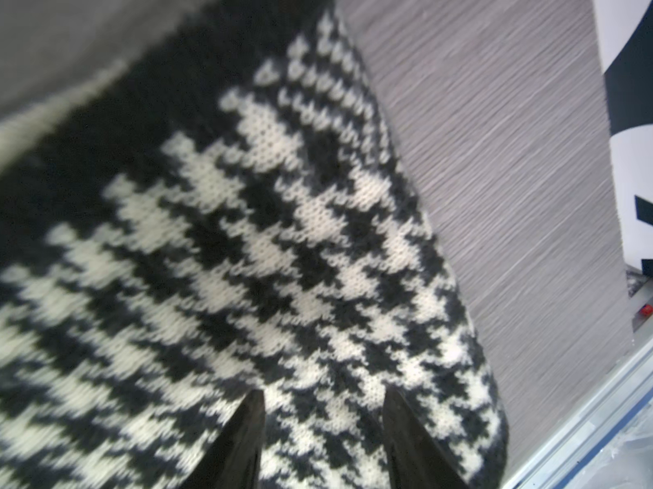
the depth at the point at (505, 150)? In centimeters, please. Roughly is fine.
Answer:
Close to 12 cm.
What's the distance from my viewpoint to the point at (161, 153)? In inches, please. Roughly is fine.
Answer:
That's 3 in.
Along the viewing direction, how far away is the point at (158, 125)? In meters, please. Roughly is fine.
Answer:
Depth: 0.08 m.
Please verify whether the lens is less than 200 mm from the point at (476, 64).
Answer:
yes
